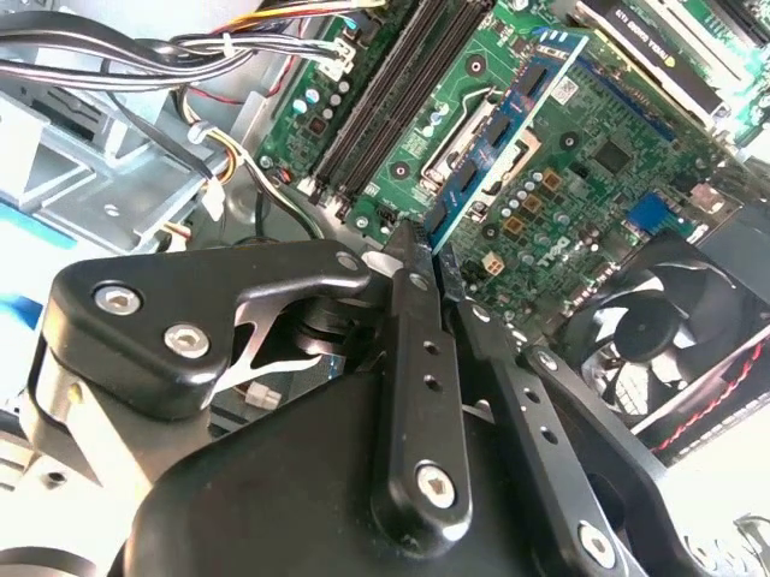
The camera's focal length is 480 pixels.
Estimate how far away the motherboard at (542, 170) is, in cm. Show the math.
True size ≈ 26.1 cm
Opposite edges: (267, 170), (746, 170)
Size in pixels = 746 - 267 = 479 px
Distance from the camera = focal length · true size / size in pixels = 480 · 26.1 / 479 = 26.2 cm
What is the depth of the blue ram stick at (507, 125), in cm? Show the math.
True size ≈ 7.7 cm
Opposite edges: (433, 247), (566, 31)
Size in pixels = √((566 - 433)² + (247 - 31)²) = 254 px
Distance from the camera = focal length · true size / size in pixels = 480 · 7.7 / 254 = 14.6 cm
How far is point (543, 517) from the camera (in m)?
0.07
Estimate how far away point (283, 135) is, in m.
0.29
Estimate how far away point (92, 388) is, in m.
0.07
